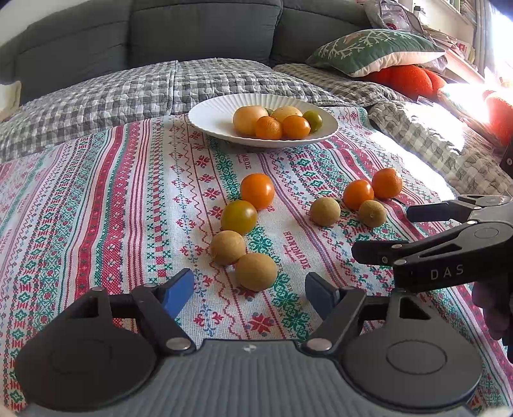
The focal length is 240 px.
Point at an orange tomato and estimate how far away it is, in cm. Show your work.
Location: (257, 189)
Edges: (243, 179), (272, 200)
Apparent size = √((272 - 243)² + (200 - 179)²) = 36 px
Actual size ≈ 3.3 cm
Distance from the camera = focal length × actual size / apparent size = 240 × 3.3 / 36 = 22.0 cm
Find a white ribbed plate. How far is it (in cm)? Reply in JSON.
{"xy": [212, 116], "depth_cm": 33.1}
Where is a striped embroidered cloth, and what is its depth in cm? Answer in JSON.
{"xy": [121, 207], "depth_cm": 20.7}
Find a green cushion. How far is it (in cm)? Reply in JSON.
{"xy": [362, 52], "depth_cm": 46.8}
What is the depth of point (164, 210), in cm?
20.4
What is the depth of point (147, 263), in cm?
16.4
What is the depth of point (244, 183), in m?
0.219
